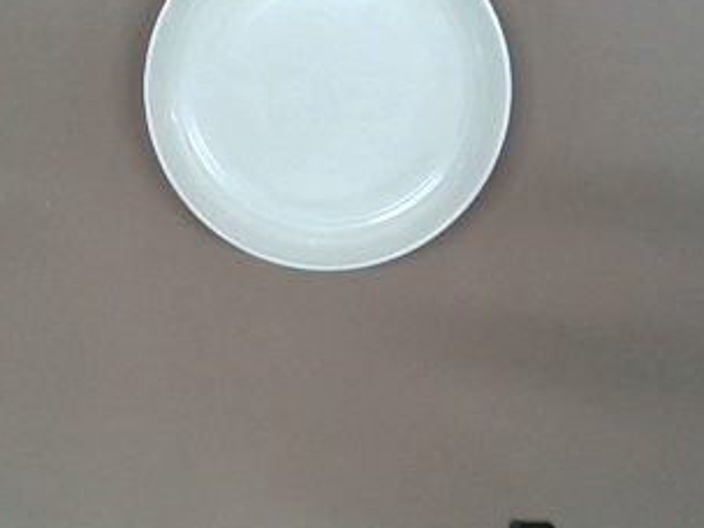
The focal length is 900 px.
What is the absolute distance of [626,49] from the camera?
496 millimetres

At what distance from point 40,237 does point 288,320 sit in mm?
159

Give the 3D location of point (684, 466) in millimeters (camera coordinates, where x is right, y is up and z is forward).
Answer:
(211, -128, 585)

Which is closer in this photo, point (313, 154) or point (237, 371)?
point (313, 154)

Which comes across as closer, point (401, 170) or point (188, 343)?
point (401, 170)

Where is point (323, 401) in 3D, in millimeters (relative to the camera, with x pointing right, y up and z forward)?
(-19, -87, 573)

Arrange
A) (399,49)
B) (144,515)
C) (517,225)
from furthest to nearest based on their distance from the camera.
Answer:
1. (144,515)
2. (517,225)
3. (399,49)

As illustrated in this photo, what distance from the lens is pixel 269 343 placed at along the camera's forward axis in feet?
1.837

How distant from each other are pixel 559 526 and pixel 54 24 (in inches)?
17.54

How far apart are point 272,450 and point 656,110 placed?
314 millimetres

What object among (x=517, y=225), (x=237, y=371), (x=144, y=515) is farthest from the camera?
(x=144, y=515)

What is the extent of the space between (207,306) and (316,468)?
131 mm

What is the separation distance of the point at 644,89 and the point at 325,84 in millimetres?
179

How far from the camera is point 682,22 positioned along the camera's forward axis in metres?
0.491

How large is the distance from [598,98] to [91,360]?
1.135 feet

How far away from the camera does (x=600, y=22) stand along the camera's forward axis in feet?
1.612

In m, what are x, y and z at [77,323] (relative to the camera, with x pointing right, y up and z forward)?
(-0.172, -0.037, 0.557)

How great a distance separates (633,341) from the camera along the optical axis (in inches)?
21.89

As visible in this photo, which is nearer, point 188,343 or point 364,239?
point 364,239

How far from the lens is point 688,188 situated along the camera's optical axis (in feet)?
1.717

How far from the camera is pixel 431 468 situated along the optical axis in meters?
0.588

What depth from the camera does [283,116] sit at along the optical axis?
50.6 centimetres

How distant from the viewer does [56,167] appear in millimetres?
522
